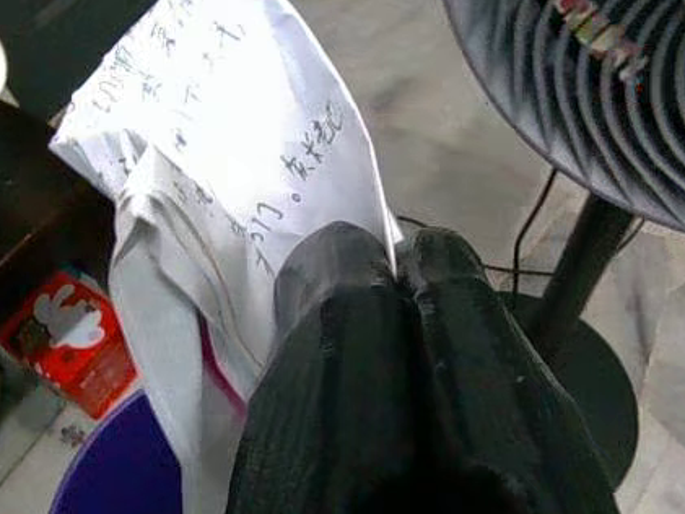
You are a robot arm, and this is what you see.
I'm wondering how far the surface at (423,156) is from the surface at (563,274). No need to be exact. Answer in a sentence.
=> The direct distance between the surface at (563,274) and the surface at (423,156) works out to 486 millimeters.
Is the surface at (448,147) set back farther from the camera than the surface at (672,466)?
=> Yes
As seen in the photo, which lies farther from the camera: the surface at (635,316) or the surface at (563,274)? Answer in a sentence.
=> Seen from the camera, of the surface at (635,316) and the surface at (563,274) the further one is the surface at (635,316).
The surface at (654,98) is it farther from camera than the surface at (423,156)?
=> No
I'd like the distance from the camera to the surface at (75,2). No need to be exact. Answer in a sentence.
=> Measured from the camera, the surface at (75,2) is 1026 millimeters away.
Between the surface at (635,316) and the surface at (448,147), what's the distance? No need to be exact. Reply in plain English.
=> Straight-line distance, the surface at (635,316) to the surface at (448,147): 371 millimeters.
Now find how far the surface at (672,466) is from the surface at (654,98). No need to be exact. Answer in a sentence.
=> The Euclidean distance from the surface at (654,98) to the surface at (672,466) measures 681 millimeters.
